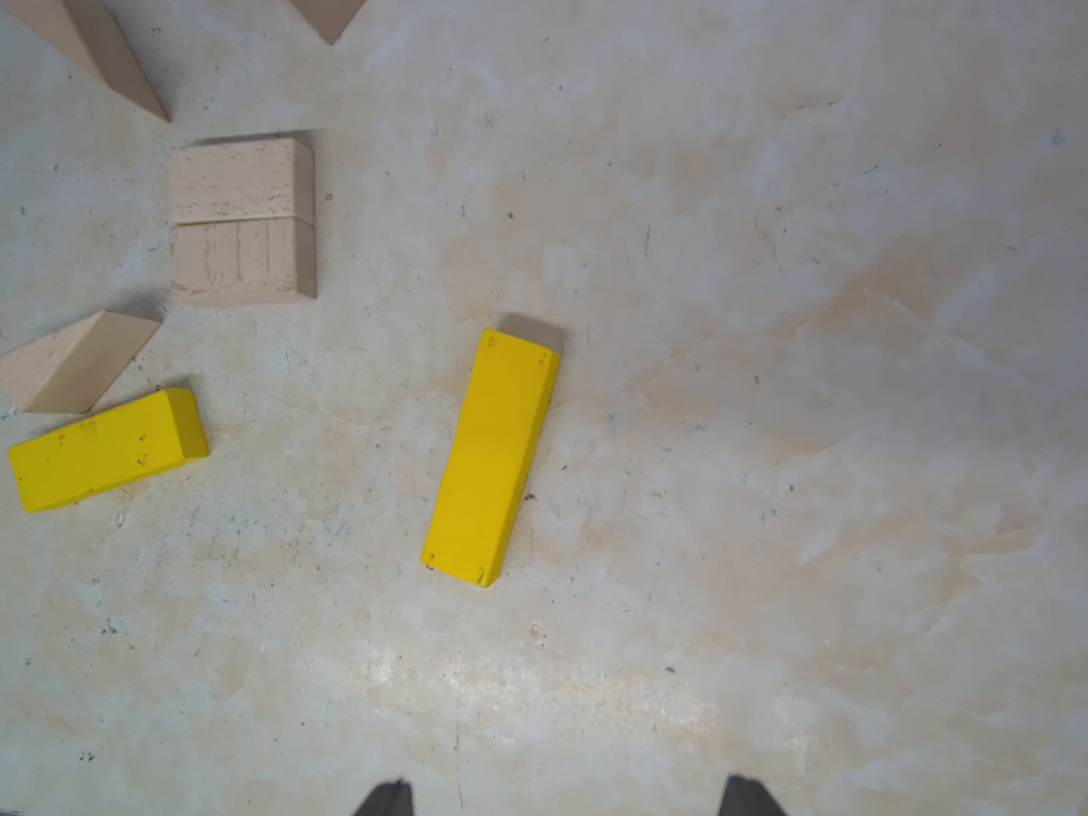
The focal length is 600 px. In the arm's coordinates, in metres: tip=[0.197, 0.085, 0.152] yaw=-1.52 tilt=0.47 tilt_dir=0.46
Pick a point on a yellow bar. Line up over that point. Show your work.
Yellow bar: at (107, 450)
Where the gripper would land: (648, 563)
Error right in the picture ≈ -0.234 m
Error up in the picture ≈ 0.039 m
Picture right, in the arm's axes = (cos(yaw), sin(yaw)) = (cos(-1.52), sin(-1.52)) = (0.051, -0.999)
Picture up, in the arm's axes = (-sin(yaw), cos(yaw)) = (0.999, 0.051)
Move = error right * picture right + error up * picture up = -0.234 * (0.051, -0.999) + 0.039 * (0.999, 0.051) = (0.027, 0.236) m
New position = tip + move = (0.197, 0.085) + (0.027, 0.236) = (0.224, 0.321) m
Distance to move = sqrt(0.027^2 + 0.236^2) = 0.238 m
Already lined up (within 0.02 m)? 0.238 >= 0.02, so no
